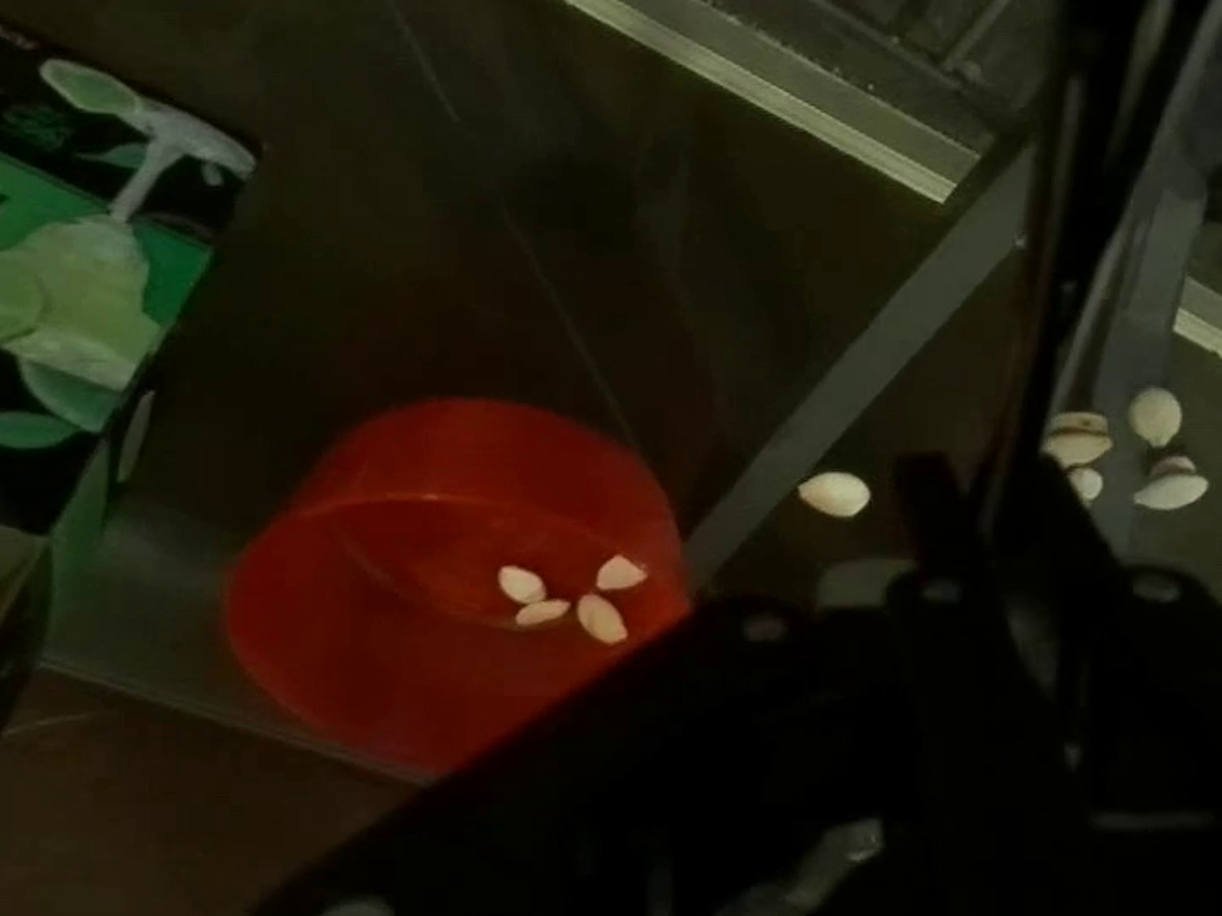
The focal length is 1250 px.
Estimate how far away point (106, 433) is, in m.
0.21
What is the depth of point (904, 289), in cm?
31.4
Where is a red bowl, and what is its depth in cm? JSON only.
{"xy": [477, 450], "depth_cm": 29.9}
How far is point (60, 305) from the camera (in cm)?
21.9
